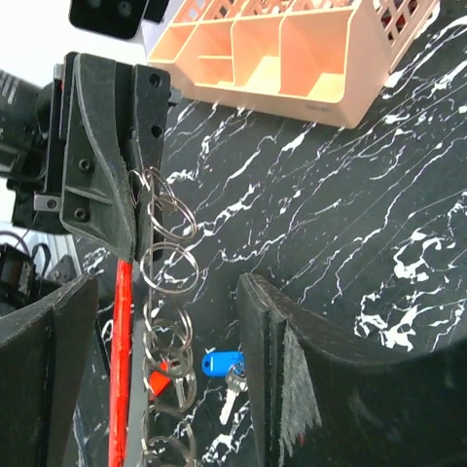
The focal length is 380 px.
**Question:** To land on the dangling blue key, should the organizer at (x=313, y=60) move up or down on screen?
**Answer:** down

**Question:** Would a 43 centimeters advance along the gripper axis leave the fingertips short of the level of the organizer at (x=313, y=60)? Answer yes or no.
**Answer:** no

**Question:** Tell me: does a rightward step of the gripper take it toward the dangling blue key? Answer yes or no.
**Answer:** yes

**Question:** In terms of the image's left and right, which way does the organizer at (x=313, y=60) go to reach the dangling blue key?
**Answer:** left

